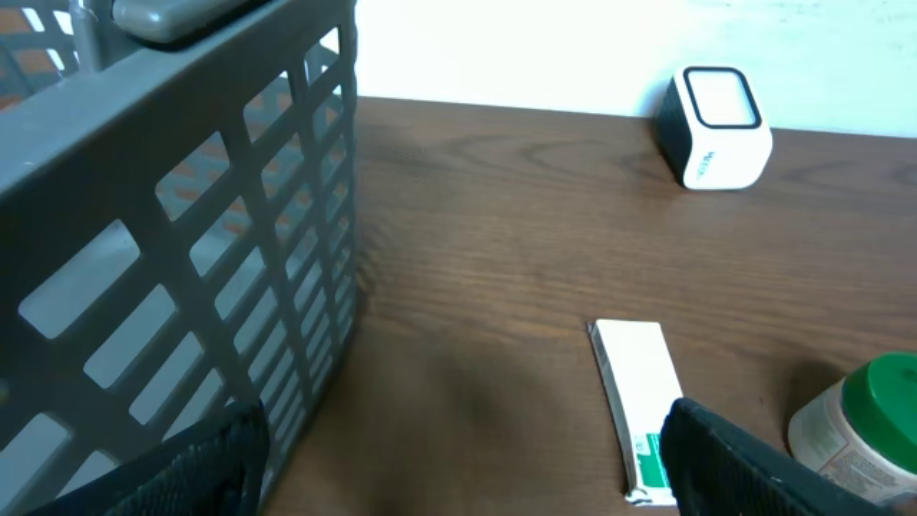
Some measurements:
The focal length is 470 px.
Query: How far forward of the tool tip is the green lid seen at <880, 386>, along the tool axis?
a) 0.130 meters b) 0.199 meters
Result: a
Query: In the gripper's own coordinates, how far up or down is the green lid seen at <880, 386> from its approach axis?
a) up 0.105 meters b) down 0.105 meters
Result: b
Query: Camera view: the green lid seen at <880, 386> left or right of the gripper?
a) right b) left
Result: a
